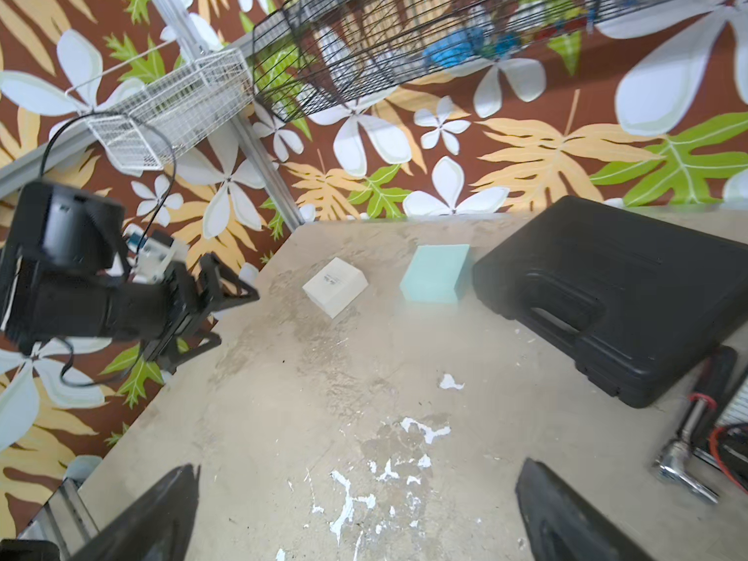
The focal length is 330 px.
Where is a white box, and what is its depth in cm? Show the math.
Location: (338, 282)
Edges: (316, 304), (354, 267)
Apparent size = √((354 − 316)² + (304 − 267)²) = 53 px
Actual size ≈ 9.6 cm
Distance from the camera = focal length × actual size ÷ apparent size = 330 × 9.6 ÷ 53 = 59.8 cm
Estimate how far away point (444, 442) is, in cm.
38.5
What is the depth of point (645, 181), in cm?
49.5
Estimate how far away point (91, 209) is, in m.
0.277
